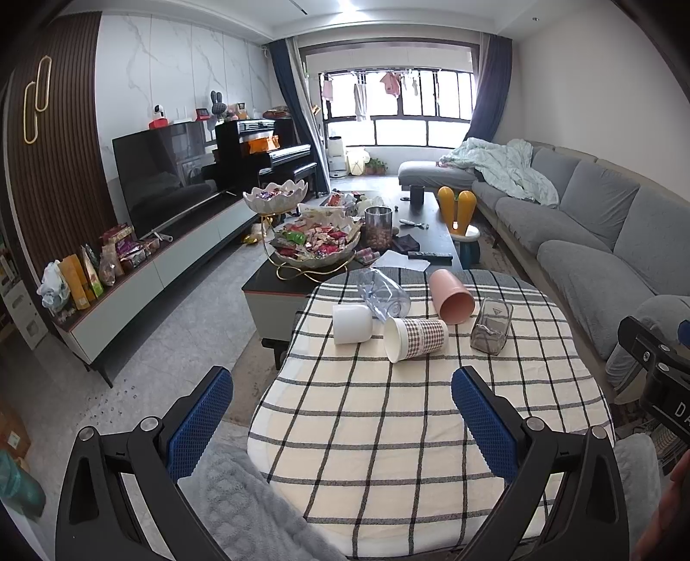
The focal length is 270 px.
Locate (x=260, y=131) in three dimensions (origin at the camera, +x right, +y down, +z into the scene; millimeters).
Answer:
(-856, -1702, 2333)

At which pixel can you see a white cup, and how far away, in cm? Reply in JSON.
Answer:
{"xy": [352, 324], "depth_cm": 42.7}

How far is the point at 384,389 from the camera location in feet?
1.22

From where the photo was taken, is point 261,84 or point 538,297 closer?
point 538,297

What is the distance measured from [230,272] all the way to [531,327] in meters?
1.79

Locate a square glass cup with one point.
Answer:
(492,324)

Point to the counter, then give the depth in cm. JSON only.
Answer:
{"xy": [431, 432], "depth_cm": 30.2}

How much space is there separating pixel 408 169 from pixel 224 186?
180.4cm

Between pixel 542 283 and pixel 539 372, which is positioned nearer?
pixel 539 372

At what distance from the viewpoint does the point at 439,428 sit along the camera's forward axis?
0.998 feet

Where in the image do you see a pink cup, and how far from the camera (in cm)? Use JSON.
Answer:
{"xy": [451, 296], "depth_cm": 46.6}

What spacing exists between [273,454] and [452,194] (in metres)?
1.41

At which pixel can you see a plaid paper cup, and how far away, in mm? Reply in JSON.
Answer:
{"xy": [416, 339], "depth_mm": 379}

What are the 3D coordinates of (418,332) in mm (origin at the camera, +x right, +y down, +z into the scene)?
(115, 58, 383)

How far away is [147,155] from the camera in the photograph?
1.21 meters

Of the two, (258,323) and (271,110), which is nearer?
(258,323)

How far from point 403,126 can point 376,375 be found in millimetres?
4795

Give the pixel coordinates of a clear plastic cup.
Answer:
[385,294]

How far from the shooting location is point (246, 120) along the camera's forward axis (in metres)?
2.04

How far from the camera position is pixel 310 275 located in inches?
30.96

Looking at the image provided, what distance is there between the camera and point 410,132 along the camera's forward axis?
397.1cm

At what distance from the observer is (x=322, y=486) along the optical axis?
0.26 metres

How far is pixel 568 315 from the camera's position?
0.76 metres
